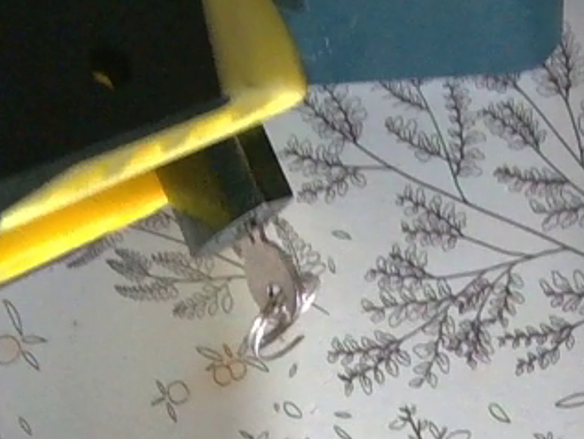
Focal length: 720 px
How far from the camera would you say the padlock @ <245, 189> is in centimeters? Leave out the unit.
13.5
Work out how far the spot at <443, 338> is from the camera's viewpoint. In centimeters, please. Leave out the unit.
16.9
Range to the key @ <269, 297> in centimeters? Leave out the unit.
18.5
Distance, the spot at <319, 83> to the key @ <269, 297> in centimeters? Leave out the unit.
5.5
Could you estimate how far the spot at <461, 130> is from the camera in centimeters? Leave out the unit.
18.0
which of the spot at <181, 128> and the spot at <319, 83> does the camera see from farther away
spot at <319, 83>
